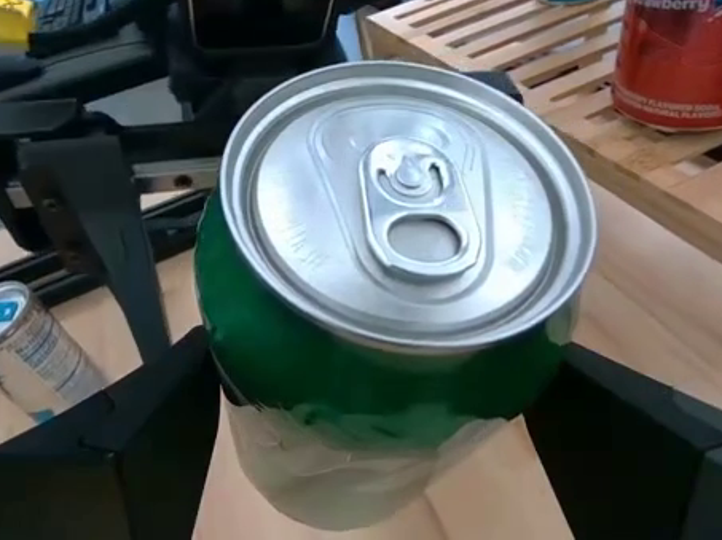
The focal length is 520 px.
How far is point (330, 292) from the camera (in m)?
0.070
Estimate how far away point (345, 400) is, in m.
0.073
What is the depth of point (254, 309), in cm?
7.5
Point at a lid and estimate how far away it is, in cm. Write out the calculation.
Pixel: (407, 206)
Endpoints: (224, 158), (592, 256)
Apparent size = √((592 − 224)² + (256 − 158)²) = 381 px
Real size ≈ 5.7 cm
Distance from the camera = focal length × real size / apparent size = 520 × 5.7 / 381 = 7.8 cm
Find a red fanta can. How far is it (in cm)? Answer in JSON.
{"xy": [711, 15], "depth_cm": 20.5}
